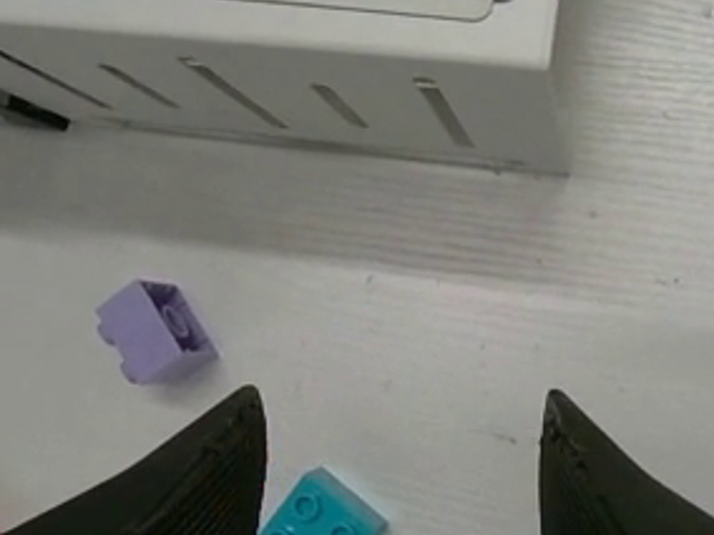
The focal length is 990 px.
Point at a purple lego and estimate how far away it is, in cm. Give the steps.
Location: (152, 325)
Endpoints: (126, 289), (178, 375)
Apparent size = sqrt((178 - 126)^2 + (375 - 289)^2) = 100 px
True size ≈ 3.5 cm
Depth = focal length * true size / apparent size = 990 * 3.5 / 100 = 34.6 cm
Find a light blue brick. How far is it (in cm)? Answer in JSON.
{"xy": [325, 528], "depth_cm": 33.7}
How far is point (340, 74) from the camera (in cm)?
24.8
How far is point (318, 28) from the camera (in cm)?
22.7
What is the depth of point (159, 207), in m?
0.37
